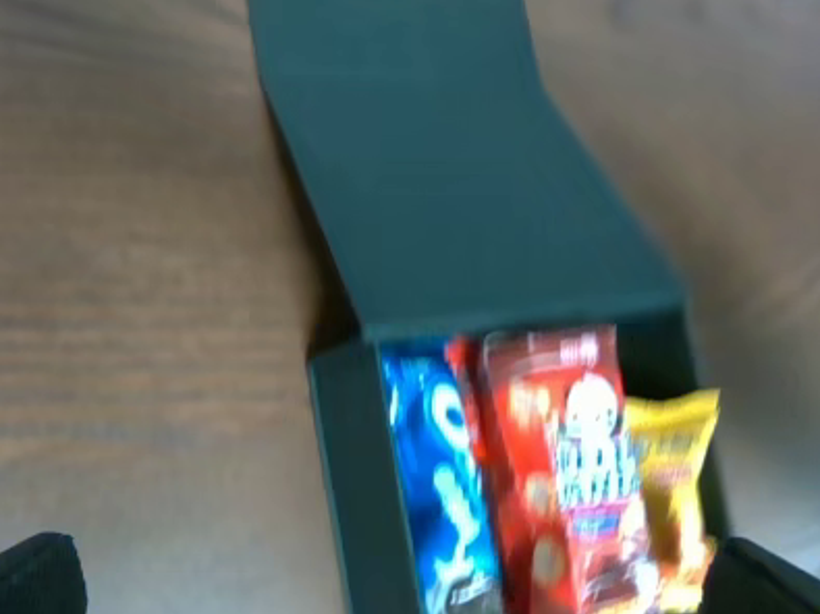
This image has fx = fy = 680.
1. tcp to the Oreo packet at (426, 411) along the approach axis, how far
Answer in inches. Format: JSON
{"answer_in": 7.0}
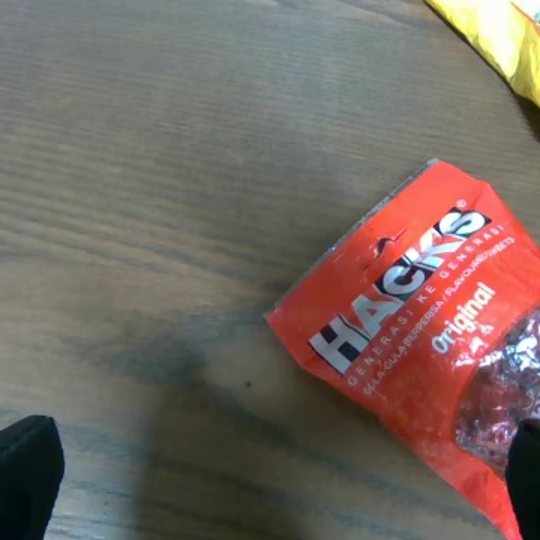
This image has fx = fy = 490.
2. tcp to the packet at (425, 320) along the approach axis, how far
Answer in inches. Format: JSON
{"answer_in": 3.2}
